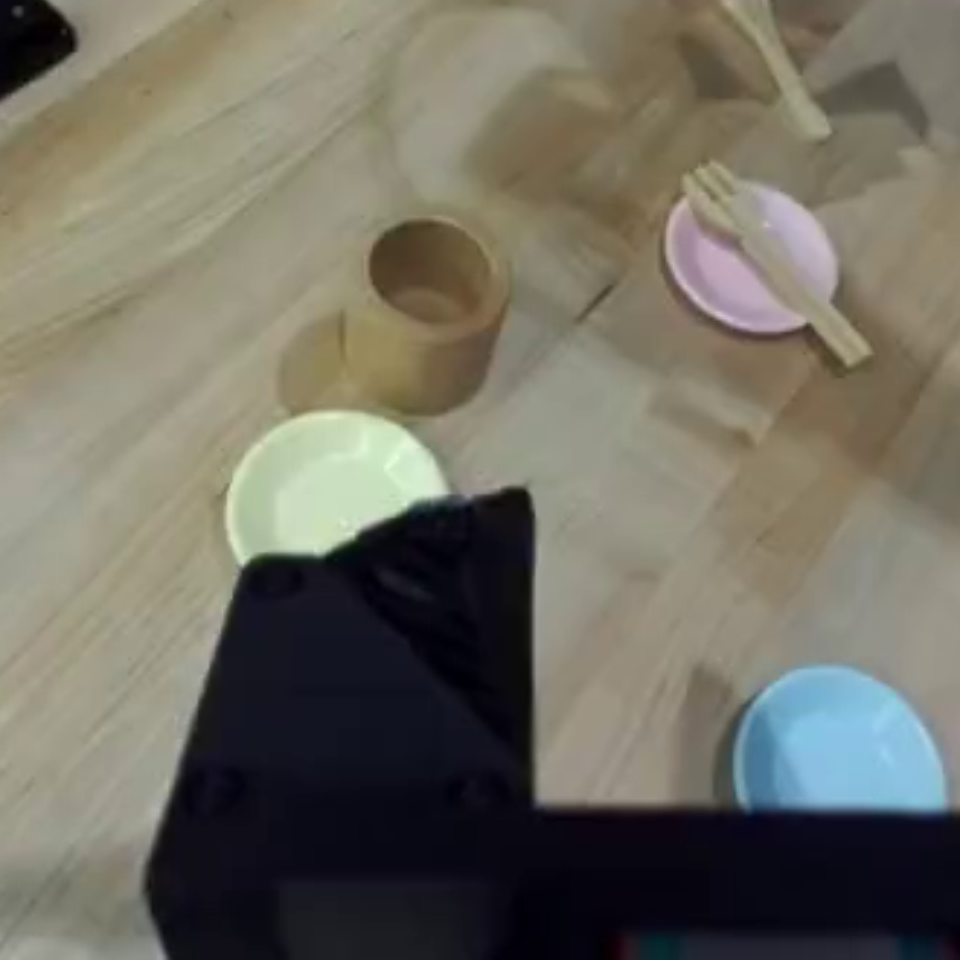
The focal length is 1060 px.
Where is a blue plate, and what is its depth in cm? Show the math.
Position in the image: (833, 746)
Edges: (737, 736), (932, 740)
Size in the image = sqrt((932 - 737)^2 + (740 - 736)^2) = 195 px
True size: about 7.4 cm
Depth = focal length * true size / size in the image = 1060 * 7.4 / 195 = 40.2 cm
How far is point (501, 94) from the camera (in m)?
0.494
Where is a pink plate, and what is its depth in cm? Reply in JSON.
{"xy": [717, 277], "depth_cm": 46.5}
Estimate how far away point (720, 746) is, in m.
0.382
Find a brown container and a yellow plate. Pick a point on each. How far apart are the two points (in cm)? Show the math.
Brown container: at (426, 330), depth: about 36.6 cm
Yellow plate: at (336, 469), depth: about 39.5 cm
Offset across the image: about 6.1 cm
Depth offset = 39.5 - 36.6 = 2.9 cm
Total distance = sqrt(offset across the image^2 + depth offset^2) = sqrt(6.1^2 + 2.9^2) = 6.8 cm
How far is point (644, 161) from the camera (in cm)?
49.2
